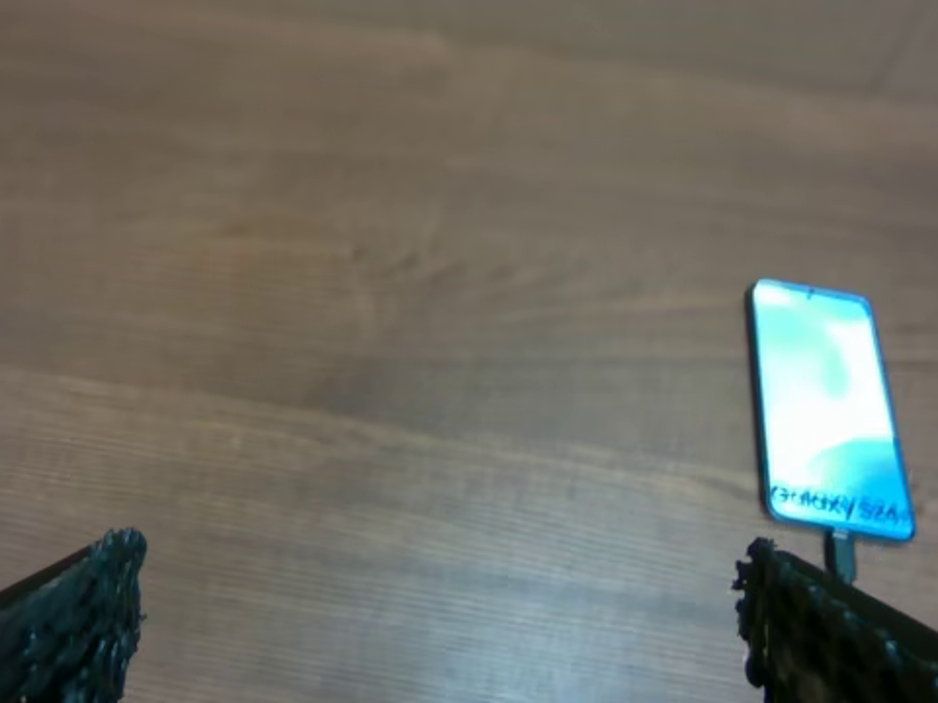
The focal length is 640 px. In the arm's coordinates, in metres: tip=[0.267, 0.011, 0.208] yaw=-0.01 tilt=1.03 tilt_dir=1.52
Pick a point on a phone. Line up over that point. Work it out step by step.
Phone: at (829, 448)
Spot straight below the gripper: (408, 694)
Gap right in the image ≈ 0.223 m
Gap up in the image ≈ 0.121 m
Image right, in the arm's axes = (cos(yaw), sin(yaw)) = (cos(-0.01), sin(-0.01)) = (1.000, -0.010)
Image up, in the arm's axes = (-sin(yaw), cos(yaw)) = (0.010, 1.000)
Move = gap right × image right + gap up × image up = 0.223 × (1.000, -0.010) + 0.121 × (0.010, 1.000) = (0.224, 0.119) m
Goal = tip + move = (0.267, 0.011) + (0.224, 0.119) = (0.491, 0.130) m
Length of the move = √(0.224² + 0.119²) = 0.254 m
Lined up already (within 0.02 m)? 0.254 ≥ 0.02, so no
